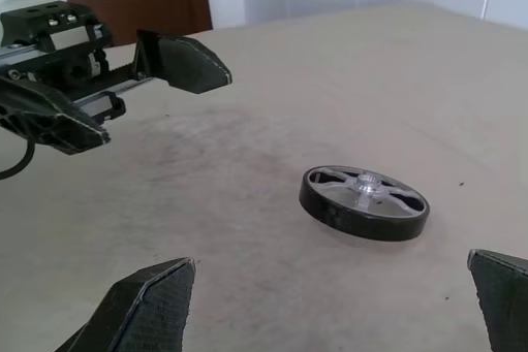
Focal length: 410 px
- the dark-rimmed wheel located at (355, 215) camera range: 23 cm.
